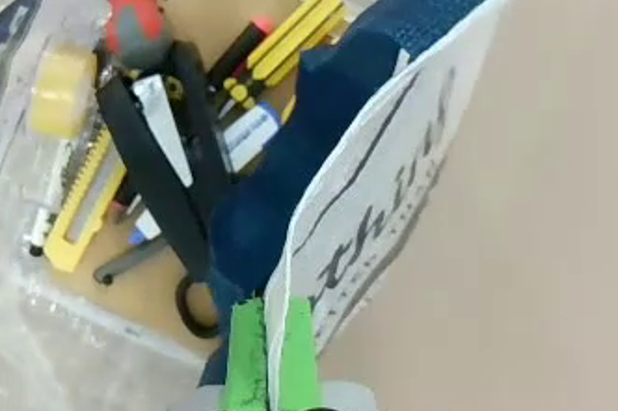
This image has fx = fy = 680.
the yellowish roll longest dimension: 2 inches.
